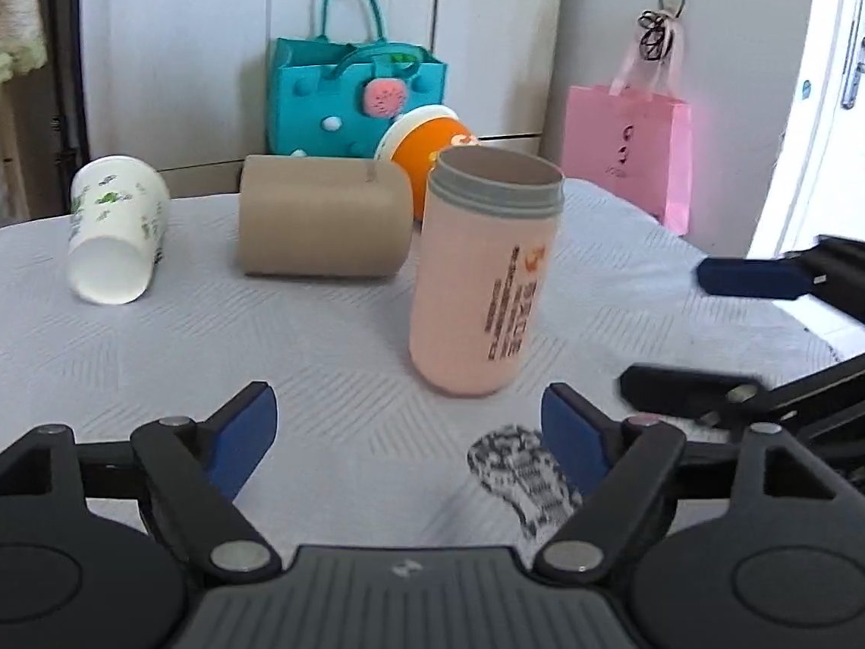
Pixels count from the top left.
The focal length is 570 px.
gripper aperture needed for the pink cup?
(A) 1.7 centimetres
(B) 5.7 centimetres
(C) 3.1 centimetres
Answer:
(B)
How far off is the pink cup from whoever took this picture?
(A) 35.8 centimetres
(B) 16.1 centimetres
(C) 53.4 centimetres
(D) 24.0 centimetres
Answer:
(D)
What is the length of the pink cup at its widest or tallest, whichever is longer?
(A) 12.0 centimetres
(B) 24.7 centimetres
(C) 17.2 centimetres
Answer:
(A)
